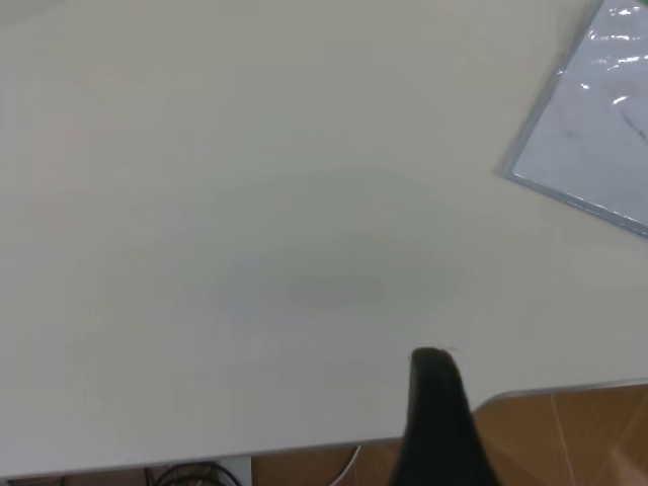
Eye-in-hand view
How far would I have to move to get from the bag @ (598, 132) to the point at (52, 138) in a straight line?
19.1 inches or so.
Is the point at (165, 401) more remote from the camera than the point at (52, 138)? True or false?
false
Range to the point at (49, 104)?
Maybe 23.1 inches.
camera to the bag @ (598, 132) distance pls
The camera is 21.3 inches from the bag @ (598, 132).
Give me the depth of the point at (351, 107).
About 22.5 inches.
Work out how far the point at (578, 33) is from the camera's viewpoint.
Close to 23.1 inches.
Give an estimate of the distance between the point at (165, 401) and the point at (351, 107).
Roughly 11.9 inches in a straight line.
